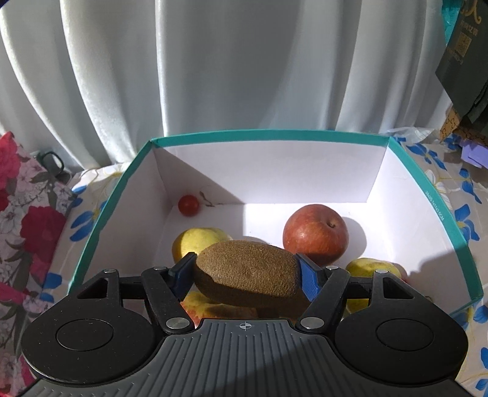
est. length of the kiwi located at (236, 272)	0.060 m
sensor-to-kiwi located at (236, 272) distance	0.119 m
